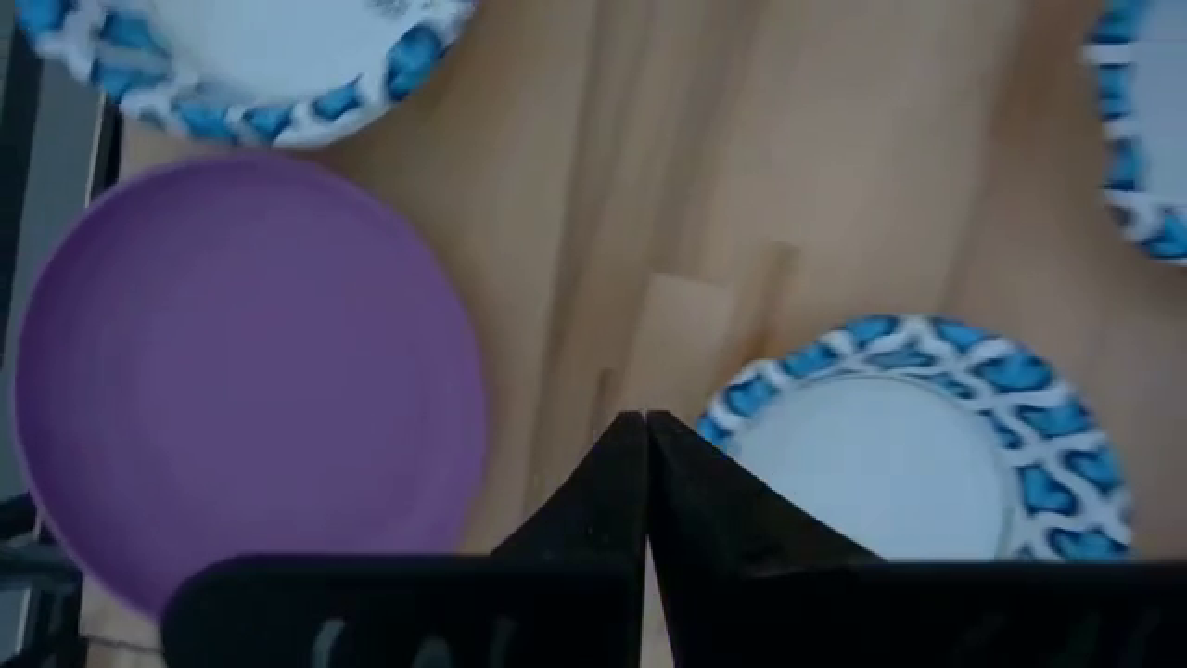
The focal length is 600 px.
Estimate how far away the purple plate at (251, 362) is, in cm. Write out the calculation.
True span ≈ 18.0 cm
Edges: (17, 423), (467, 322)
Apparent span = √((467 − 17)² + (423 − 322)²) = 461 px
Distance from the camera = focal length × true span ÷ apparent span = 600 × 18.0 ÷ 461 = 23.4 cm
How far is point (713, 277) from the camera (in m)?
0.28
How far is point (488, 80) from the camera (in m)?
0.24
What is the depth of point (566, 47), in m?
0.24
